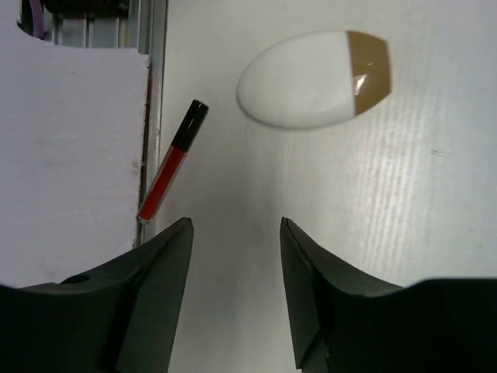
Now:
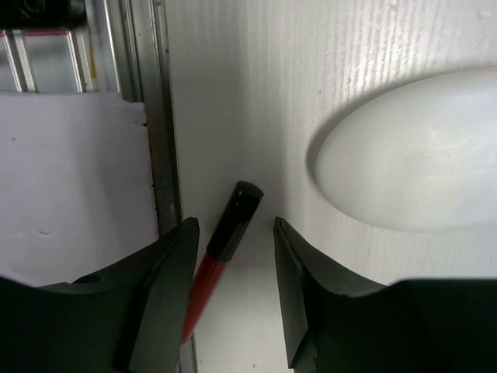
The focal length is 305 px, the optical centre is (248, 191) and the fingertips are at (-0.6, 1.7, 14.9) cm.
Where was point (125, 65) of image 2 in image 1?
[145, 32]
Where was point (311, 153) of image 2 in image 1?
[238, 85]
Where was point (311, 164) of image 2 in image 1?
[237, 92]
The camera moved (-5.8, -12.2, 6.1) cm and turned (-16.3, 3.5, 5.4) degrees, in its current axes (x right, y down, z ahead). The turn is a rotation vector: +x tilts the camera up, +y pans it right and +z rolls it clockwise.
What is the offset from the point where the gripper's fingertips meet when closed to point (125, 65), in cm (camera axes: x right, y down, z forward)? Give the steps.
Same point in image 1: (145, 32)
Lens distortion: small
Without the rotation = (145, 32) rotated by (16.3, -3.5, -5.4) degrees = (74, -93)
Parallax in y = -93 - 65 = -158 px
Pixels from centre = -93 - 191 = -284 px
Depth = (focal length * move down - pixels from centre * move ahead) / parallax = (305 * (-12.2) - (-284) * 6.1) / (-158) = (-3721 - (-1732.4)) / (-158) = -1988.6 / (-158) = 12.6 cm
Right of the camera = (x - centre x) * depth / focal length = (125 - 248) * 12.6 / 305 = -5.1 cm
Down from the camera = (y - centre y) * depth / focal length = (65 - 191) * 12.6 / 305 = -5.2 cm
Offset = (right, down, depth) - fingertips = (-5.1, -5.2, 12.6) - (-0.6, 1.7, 14.9) = (-4.5, -6.9, -2.3) cm
Between the fingers? no
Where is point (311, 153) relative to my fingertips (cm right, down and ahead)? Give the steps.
Same point in image 1: (238, 85)
Lens distortion: small
Without the rotation = (238, 85) rotated by (16.3, -3.5, -5.4) degrees = (200, -24)
Parallax in y = -24 - 153 = -177 px
Pixels from centre = -24 - 191 = -215 px
Depth = (focal length * move down - pixels from centre * move ahead) / parallax = (305 * (-12.2) - (-215) * 6.1) / (-177) = (-3721 - (-1311.5)) / (-177) = -2409.5 / (-177) = 13.6 cm
Right of the camera = (x - centre x) * depth / focal length = (311 - 248) * 13.6 / 305 = 2.8 cm
Down from the camera = (y - centre y) * depth / focal length = (153 - 191) * 13.6 / 305 = -1.7 cm
Offset = (right, down, depth) - fingertips = (2.8, -1.7, 13.6) - (-0.6, 1.7, 14.9) = (3.4, -3.4, -1.3) cm
Between the fingers? no
